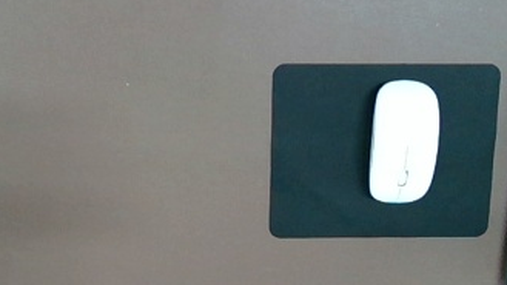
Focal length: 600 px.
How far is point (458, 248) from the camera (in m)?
0.57
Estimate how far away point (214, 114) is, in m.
0.54
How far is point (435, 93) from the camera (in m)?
0.54
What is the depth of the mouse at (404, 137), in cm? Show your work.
Real size ≈ 11.2 cm
Endpoints: (400, 202), (409, 80)
Size in the image = √((409 - 400)² + (202 - 80)²) = 122 px
Distance from the camera = focal length × real size / size in the image = 600 × 11.2 / 122 = 55.1 cm
